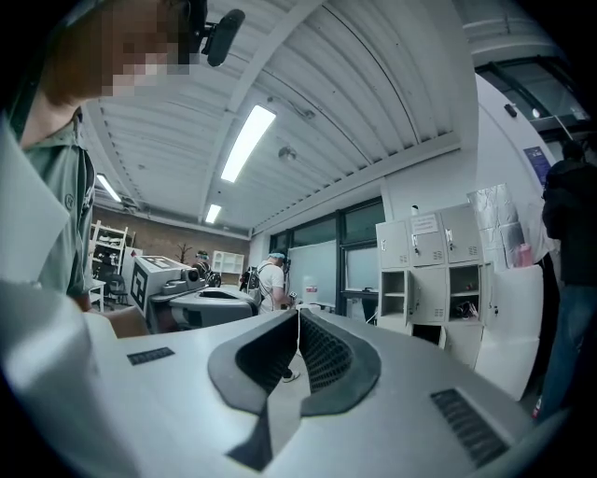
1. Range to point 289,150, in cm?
129 centimeters
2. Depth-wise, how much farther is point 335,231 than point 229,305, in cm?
258 centimeters
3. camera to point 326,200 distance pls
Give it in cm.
247 centimeters
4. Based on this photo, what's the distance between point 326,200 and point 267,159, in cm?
122 centimeters
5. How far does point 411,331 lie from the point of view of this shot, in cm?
86 centimeters
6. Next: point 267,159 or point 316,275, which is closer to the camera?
point 267,159
